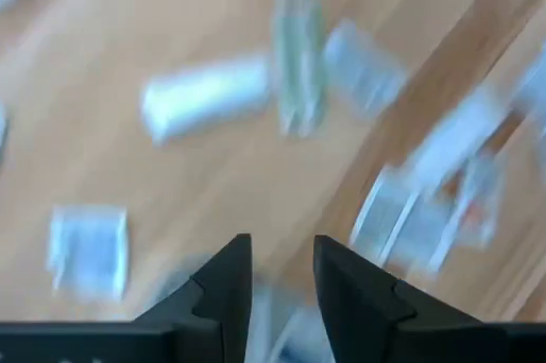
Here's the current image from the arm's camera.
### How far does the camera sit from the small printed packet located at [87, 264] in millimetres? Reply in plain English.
Its depth is about 226 mm.

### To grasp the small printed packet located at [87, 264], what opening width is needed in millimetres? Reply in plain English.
50 mm, roughly.

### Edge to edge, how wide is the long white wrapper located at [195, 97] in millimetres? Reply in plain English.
Best guess: 39 mm.

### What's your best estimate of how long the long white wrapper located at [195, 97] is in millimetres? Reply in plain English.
93 mm end to end.

